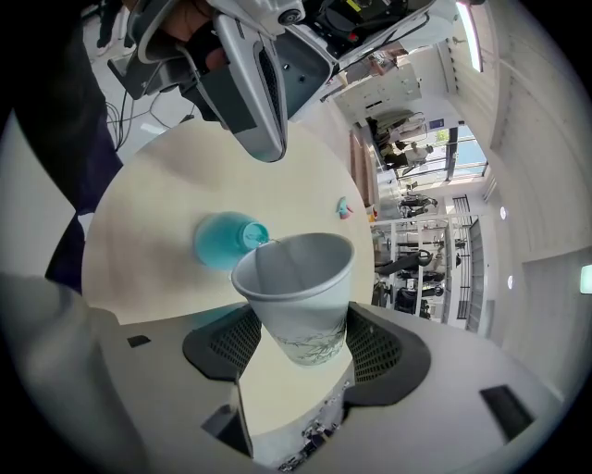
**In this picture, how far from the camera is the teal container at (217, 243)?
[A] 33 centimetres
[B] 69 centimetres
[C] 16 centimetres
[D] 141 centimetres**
[C] 16 centimetres

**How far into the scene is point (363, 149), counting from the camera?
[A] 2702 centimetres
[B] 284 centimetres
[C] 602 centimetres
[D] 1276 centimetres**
[B] 284 centimetres

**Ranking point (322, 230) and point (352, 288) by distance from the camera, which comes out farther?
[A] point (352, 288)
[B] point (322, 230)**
[A] point (352, 288)

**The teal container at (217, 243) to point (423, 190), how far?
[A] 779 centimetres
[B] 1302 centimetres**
[A] 779 centimetres

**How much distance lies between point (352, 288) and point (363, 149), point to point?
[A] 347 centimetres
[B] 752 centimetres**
[A] 347 centimetres

